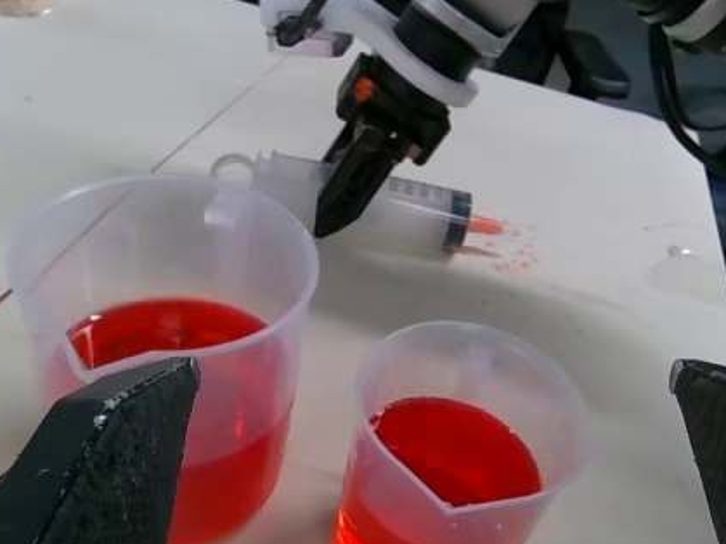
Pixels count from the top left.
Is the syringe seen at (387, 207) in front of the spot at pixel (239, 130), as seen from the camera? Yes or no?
yes
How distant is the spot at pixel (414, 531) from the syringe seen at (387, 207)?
237 mm
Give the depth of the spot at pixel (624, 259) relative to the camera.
About 448 mm from the camera.
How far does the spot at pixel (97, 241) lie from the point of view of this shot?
About 241 mm.
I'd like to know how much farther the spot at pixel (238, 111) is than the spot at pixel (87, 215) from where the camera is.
The spot at pixel (238, 111) is 285 mm farther back.
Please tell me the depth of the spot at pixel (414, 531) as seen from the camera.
Depth: 192 mm.
